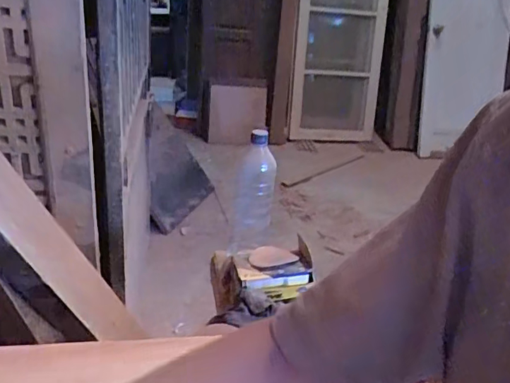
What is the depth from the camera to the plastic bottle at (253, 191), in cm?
95.0
